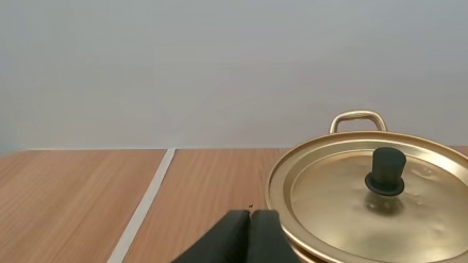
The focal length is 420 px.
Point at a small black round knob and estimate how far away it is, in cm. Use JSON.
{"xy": [385, 180], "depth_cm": 27.8}
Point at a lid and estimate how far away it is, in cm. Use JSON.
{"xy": [382, 203], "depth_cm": 27.1}
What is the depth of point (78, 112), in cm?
48.1
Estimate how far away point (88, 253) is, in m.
0.34
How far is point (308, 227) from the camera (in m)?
0.26
